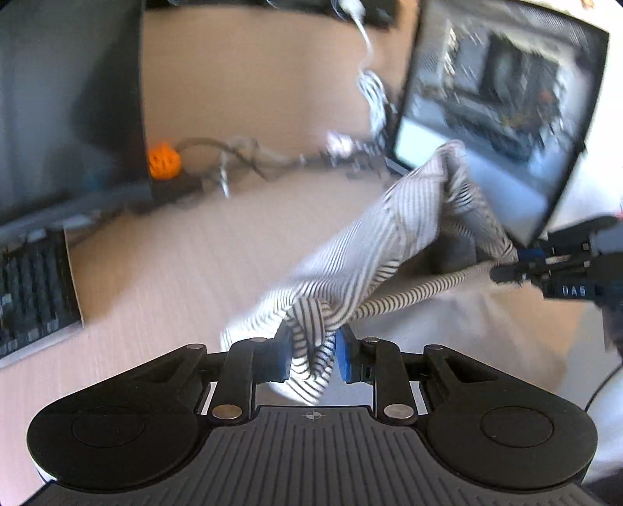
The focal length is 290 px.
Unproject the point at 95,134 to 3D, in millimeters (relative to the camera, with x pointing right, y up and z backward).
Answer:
(-185, 105, -182)

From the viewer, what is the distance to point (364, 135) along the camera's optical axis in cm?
57.7

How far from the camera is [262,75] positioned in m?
0.40

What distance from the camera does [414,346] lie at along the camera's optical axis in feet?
0.84

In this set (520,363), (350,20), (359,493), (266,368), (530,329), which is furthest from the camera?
(350,20)

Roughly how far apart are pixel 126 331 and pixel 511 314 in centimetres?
42.9

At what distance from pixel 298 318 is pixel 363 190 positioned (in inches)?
15.02

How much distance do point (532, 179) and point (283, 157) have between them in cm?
41.8

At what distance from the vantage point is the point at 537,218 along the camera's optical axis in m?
0.35

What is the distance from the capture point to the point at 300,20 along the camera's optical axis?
0.36 m

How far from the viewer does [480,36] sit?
1.049 ft

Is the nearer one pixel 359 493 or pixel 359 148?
pixel 359 493

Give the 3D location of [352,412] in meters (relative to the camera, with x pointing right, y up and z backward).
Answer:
(0.010, -0.036, -0.061)

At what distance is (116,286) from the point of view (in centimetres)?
25.8

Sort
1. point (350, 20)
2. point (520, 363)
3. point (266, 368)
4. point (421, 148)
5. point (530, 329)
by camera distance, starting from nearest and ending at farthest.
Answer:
point (266, 368)
point (520, 363)
point (530, 329)
point (350, 20)
point (421, 148)

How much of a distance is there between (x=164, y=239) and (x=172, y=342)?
0.490 feet

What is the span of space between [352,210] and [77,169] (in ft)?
1.17

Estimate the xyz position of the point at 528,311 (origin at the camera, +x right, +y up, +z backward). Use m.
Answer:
(0.291, -0.074, -0.307)

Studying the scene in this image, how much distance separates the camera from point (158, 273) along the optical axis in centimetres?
28.2

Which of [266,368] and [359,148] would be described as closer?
[266,368]

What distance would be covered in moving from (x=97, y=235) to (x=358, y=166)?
1.523ft

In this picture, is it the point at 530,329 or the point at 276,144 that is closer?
the point at 530,329

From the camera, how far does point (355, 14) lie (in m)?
0.35
